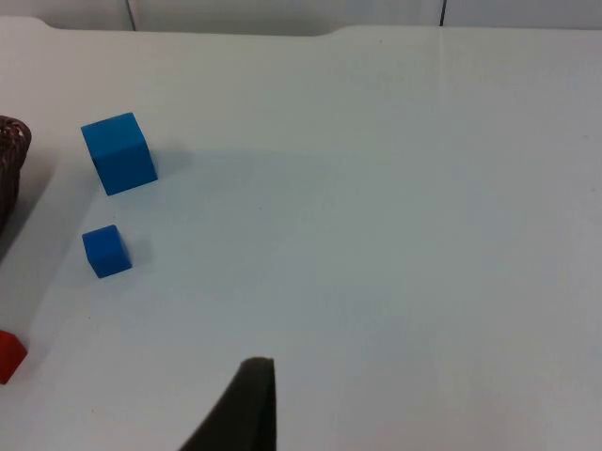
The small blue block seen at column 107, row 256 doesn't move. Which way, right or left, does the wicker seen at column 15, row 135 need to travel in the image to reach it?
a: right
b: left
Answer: a
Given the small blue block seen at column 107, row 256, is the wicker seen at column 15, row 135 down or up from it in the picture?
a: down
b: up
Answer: b
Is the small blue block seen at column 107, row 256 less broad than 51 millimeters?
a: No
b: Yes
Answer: b
